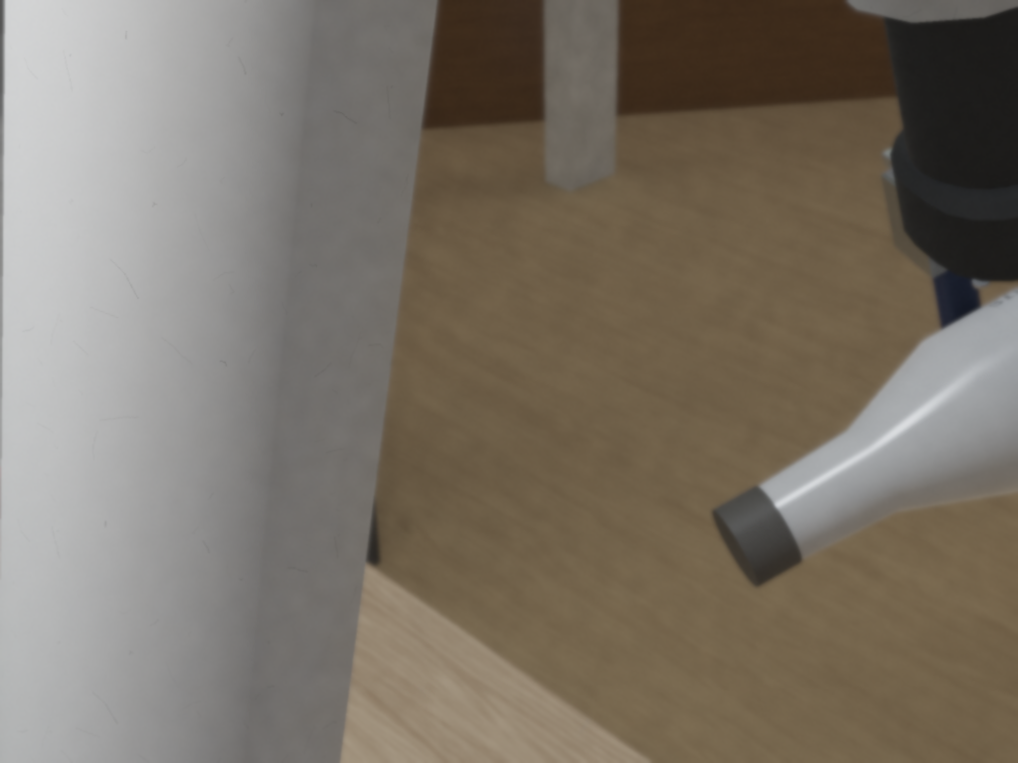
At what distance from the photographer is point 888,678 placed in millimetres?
2014

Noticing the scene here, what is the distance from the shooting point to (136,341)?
0.247 metres

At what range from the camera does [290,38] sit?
22.9cm

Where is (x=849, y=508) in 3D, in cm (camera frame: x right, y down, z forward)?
(11.2, 4.2, 46.6)

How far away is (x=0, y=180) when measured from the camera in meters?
0.928

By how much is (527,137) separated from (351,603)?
143.93 inches

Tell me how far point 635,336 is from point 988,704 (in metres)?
1.153

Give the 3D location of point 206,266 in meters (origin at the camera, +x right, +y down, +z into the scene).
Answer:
(-0.052, -0.020, 0.241)

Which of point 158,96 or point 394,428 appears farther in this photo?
point 394,428

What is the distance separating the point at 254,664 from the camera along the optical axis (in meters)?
0.279

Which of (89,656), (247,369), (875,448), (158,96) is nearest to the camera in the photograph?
(158,96)

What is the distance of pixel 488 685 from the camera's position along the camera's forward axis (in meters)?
0.663

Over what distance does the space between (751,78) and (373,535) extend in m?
2.285

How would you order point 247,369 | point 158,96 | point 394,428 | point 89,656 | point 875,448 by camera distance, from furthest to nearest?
1. point 394,428
2. point 875,448
3. point 89,656
4. point 247,369
5. point 158,96

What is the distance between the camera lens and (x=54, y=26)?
0.233m

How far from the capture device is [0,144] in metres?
0.919

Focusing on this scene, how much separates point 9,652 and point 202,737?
0.153 feet

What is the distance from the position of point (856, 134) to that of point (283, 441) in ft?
12.428

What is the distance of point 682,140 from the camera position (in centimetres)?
384.2

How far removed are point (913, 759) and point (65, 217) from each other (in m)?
1.825

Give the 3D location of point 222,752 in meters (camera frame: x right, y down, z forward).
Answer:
(-0.058, 0.075, 0.286)

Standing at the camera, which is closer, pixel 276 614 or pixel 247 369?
pixel 247 369
